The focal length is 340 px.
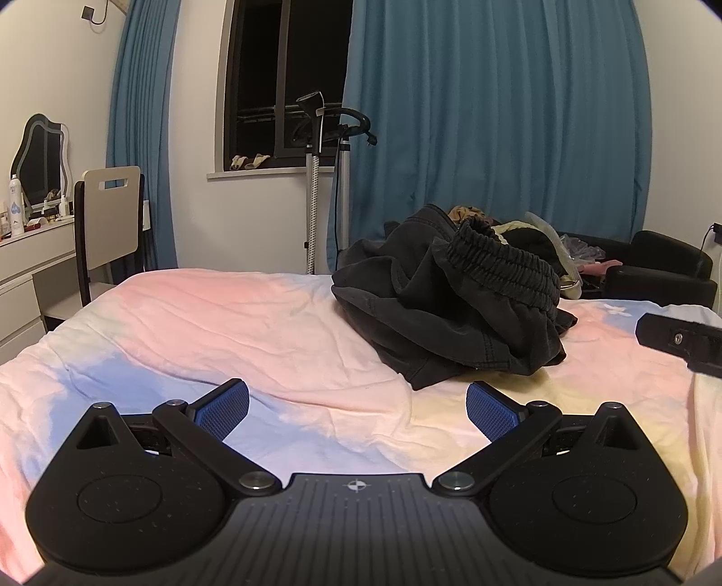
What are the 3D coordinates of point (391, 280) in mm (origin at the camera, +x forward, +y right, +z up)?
(448, 48, 28)

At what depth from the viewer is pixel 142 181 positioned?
1.073 metres

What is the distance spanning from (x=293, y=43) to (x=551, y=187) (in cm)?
153.1

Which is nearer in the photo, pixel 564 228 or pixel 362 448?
pixel 362 448

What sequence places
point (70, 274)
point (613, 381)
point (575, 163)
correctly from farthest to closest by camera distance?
point (575, 163) → point (70, 274) → point (613, 381)

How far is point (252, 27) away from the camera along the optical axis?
4.506ft

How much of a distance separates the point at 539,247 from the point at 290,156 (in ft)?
4.217

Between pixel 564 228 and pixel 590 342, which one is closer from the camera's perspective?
pixel 590 342

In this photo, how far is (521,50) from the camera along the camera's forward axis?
1.140 meters

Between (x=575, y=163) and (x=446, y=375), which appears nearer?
(x=446, y=375)

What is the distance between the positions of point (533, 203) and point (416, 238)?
133.0 cm

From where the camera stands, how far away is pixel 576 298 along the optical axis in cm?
106.9

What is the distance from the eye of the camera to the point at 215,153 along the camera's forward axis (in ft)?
5.159

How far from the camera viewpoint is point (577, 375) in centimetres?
37.8

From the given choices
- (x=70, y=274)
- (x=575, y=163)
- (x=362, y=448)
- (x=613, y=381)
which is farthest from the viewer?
(x=575, y=163)

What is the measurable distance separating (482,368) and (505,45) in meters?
1.640

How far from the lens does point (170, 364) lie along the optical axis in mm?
376

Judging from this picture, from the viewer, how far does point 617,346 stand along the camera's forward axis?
432 mm

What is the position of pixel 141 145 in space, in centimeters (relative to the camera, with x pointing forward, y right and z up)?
(145.5, -119.6, 86.8)

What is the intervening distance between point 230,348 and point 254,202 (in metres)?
1.392

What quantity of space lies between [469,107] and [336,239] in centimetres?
89.9

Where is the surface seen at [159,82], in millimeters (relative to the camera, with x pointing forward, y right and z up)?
(1333, -1086, 1209)

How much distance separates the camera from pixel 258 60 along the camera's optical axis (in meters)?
1.463
